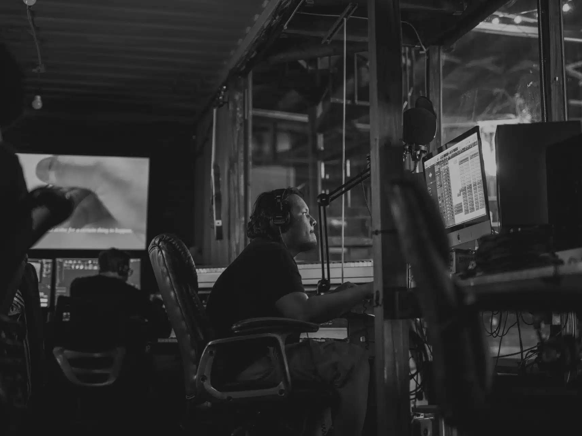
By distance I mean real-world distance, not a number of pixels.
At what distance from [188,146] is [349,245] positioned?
2408mm

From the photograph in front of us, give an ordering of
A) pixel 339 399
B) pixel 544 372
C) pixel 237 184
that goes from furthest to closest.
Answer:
1. pixel 237 184
2. pixel 544 372
3. pixel 339 399

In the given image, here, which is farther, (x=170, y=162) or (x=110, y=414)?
(x=170, y=162)

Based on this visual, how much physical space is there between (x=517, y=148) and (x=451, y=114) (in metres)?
2.13

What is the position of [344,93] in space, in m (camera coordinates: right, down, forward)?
(0.39, -0.91, 4.56)

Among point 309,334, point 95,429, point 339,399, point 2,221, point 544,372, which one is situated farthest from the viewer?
point 95,429

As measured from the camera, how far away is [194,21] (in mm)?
4993

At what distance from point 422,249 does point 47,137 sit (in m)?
6.86

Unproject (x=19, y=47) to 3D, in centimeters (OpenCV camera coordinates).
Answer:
(-232, -146, 535)

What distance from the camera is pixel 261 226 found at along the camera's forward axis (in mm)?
2910

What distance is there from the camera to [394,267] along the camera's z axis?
226 cm

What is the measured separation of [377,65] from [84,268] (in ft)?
16.2

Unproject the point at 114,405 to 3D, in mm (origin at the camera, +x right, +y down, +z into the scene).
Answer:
(-1357, 1442, 4815)

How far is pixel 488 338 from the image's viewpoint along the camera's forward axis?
3704mm

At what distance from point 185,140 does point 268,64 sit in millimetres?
1865

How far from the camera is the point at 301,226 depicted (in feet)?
9.83

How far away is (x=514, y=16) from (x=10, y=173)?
3.53 metres

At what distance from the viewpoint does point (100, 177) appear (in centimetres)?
698

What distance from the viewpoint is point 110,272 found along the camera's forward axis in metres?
5.03

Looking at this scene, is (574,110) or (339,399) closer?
(339,399)

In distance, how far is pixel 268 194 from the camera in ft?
9.76

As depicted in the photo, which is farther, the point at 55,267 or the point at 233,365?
the point at 55,267

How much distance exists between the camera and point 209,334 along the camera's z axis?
2.37 meters
